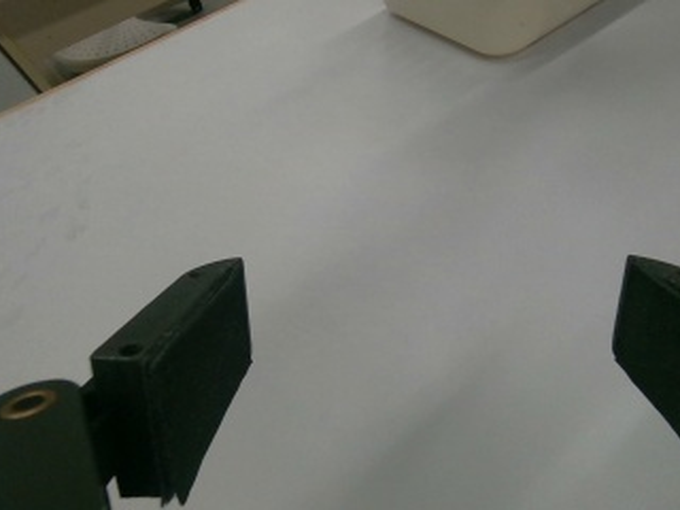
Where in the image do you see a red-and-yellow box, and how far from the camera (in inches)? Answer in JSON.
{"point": null, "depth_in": null}
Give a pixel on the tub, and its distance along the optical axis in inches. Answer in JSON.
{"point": [485, 22], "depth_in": 10}
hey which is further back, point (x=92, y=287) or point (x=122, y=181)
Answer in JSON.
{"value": "point (x=122, y=181)"}
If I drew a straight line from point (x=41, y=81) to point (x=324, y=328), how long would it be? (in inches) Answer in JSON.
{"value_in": 53}
